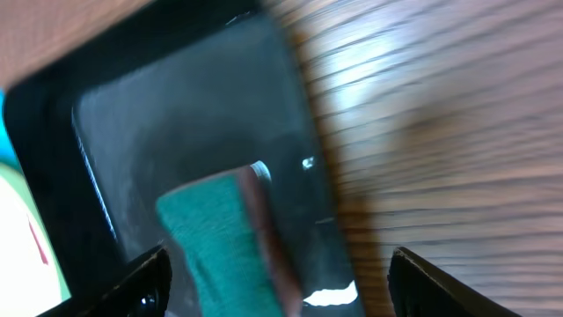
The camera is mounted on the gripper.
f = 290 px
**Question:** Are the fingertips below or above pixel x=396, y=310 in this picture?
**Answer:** Above

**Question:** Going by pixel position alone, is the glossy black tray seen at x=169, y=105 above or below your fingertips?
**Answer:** Above

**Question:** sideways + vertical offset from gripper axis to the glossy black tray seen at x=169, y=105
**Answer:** Left by 7.1 centimeters; up by 2.6 centimeters

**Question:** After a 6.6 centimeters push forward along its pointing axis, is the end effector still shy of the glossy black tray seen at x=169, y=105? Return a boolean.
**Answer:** True

